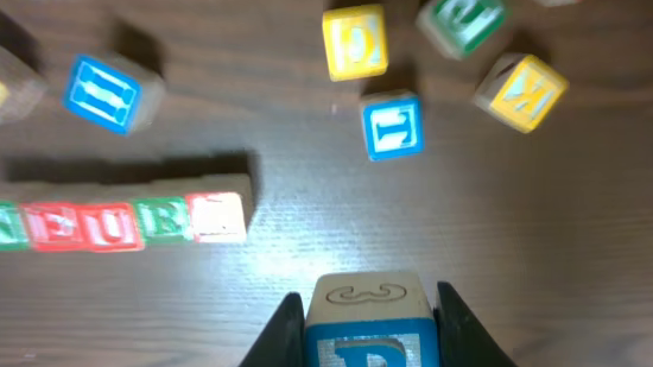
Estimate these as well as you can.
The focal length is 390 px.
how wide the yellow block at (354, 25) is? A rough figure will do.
3cm
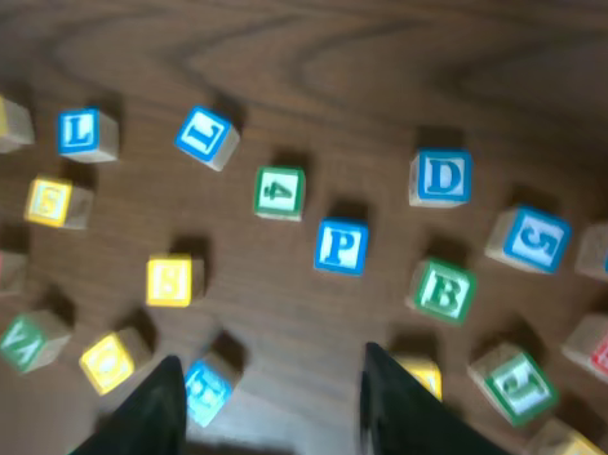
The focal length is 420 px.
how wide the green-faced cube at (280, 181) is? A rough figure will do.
3cm
